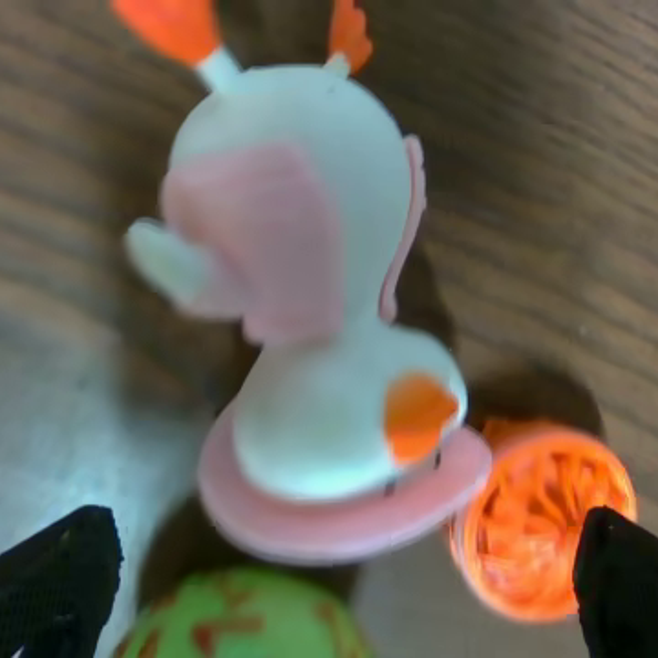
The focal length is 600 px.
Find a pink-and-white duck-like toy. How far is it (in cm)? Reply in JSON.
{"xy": [295, 366], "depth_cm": 12.0}
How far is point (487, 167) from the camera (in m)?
0.16
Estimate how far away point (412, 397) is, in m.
0.12
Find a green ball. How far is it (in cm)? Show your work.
Pixel: (234, 618)
Endpoints: (141, 612), (350, 612)
Size in pixels = 350 - 141 = 209 px
Actual size ≈ 5.0 cm
Distance = focal length × actual size / size in pixels = 600 × 5.0 / 209 = 14.4 cm
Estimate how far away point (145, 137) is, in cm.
14.7
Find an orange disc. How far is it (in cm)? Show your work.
Pixel: (541, 521)
Endpoints: (513, 621), (572, 429)
Size in pixels = √((572 - 513)² + (621 - 429)²) = 201 px
Actual size ≈ 5.3 cm
Distance = focal length × actual size / size in pixels = 600 × 5.3 / 201 = 15.8 cm
